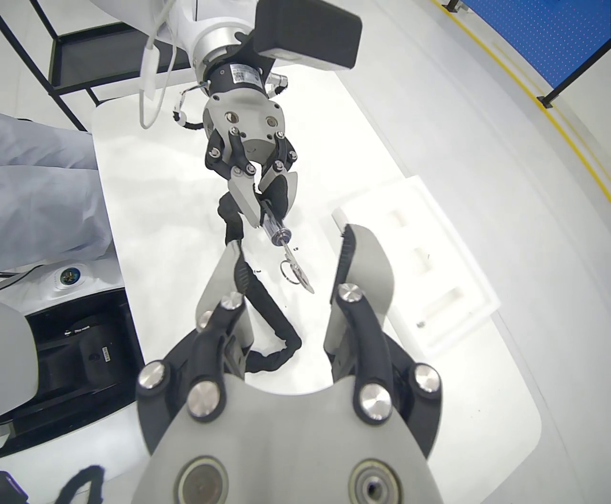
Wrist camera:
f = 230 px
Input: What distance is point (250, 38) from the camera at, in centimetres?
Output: Around 18.2 centimetres.
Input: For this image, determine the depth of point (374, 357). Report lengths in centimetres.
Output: Its depth is about 6.5 centimetres.
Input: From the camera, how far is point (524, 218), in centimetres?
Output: Somewhere near 136.2 centimetres.
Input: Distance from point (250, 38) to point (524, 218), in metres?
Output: 1.890 metres or so.
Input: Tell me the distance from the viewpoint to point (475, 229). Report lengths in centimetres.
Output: Depth: 126.9 centimetres.
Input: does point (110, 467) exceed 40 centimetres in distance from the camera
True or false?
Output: True
